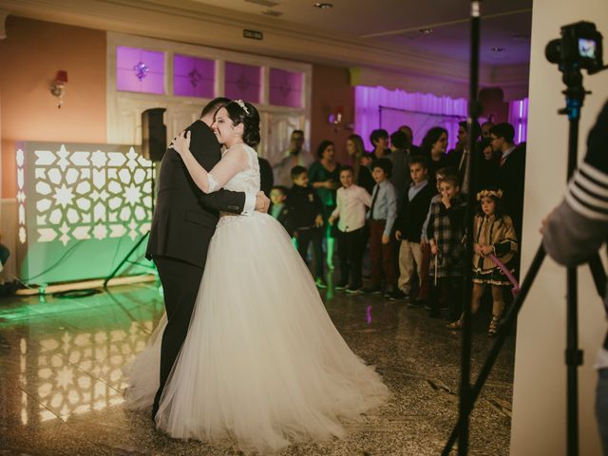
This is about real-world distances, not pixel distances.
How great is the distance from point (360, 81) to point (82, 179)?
4.76 metres

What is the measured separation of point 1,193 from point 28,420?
3747 millimetres

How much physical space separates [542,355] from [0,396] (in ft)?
9.13

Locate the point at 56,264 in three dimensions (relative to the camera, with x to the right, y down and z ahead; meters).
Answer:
(-2.47, 0.37, 6.13)

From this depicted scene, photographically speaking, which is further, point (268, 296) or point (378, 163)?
point (378, 163)

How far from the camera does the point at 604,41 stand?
204cm

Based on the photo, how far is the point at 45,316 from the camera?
16.8 ft

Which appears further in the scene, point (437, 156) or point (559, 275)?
point (437, 156)

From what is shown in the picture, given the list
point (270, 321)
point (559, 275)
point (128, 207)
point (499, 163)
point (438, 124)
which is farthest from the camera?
point (438, 124)

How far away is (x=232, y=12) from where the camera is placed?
23.8 feet

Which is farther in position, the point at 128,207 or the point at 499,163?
the point at 128,207

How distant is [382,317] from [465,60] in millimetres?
6951

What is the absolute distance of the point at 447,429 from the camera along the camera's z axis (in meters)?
2.95

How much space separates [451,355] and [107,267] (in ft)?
12.9

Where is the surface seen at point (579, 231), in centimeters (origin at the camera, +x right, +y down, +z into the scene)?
(58, 1, 129)

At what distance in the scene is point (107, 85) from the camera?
268 inches

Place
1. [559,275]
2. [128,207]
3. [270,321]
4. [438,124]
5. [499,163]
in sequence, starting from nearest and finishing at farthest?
[559,275] < [270,321] < [499,163] < [128,207] < [438,124]

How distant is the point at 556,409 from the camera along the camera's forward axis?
2227mm

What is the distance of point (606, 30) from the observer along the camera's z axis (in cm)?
203

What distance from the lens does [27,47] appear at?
6207mm

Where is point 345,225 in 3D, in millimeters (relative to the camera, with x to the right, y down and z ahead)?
(421, -24, 6258)

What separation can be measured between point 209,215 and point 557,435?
1764 mm

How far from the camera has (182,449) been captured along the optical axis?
2707 millimetres
